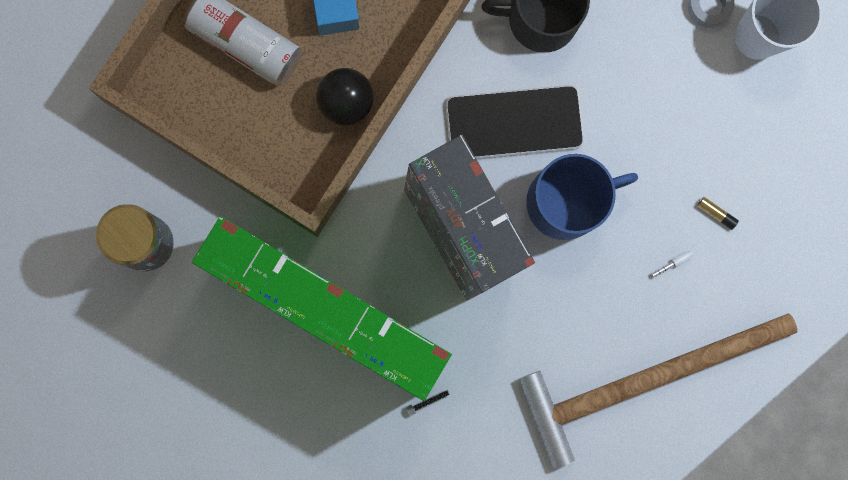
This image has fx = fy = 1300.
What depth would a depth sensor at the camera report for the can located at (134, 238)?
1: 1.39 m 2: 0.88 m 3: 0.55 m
1
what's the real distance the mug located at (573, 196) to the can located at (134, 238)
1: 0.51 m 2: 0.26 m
1
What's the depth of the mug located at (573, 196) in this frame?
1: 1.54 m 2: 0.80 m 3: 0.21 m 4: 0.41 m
1
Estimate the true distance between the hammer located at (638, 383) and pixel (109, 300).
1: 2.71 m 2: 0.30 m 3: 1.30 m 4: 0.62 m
4
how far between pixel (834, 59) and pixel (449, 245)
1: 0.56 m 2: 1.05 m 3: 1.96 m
1
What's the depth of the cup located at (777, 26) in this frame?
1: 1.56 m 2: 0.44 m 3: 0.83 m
1
